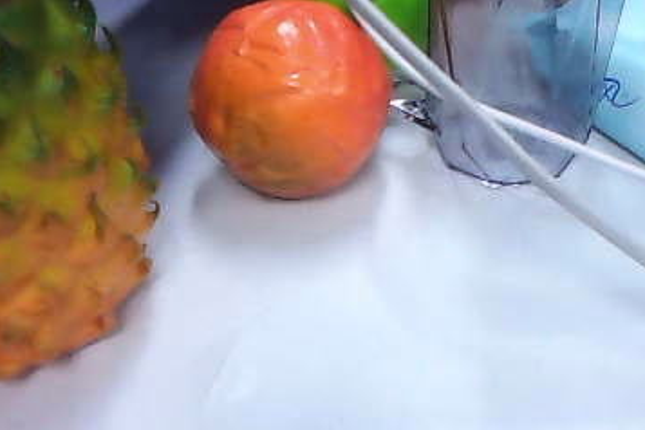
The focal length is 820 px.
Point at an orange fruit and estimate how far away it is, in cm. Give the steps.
Pixel: (291, 84)
Edge pixels: (221, 25), (361, 165)
Size in pixels = sqrt((361 - 221)^2 + (165 - 25)^2) = 198 px
True size ≈ 7.4 cm
Distance from the camera = focal length * true size / size in pixels = 820 * 7.4 / 198 = 30.6 cm
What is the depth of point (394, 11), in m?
0.355
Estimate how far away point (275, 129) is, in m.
0.291
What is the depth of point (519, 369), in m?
0.262
